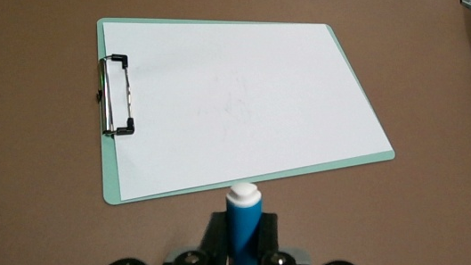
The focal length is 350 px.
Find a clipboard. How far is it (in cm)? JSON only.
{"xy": [241, 86], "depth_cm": 39.2}
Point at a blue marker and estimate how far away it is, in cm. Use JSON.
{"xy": [243, 197], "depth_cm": 14.3}
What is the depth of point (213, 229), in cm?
14.2
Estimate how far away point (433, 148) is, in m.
0.428
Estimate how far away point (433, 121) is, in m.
0.456
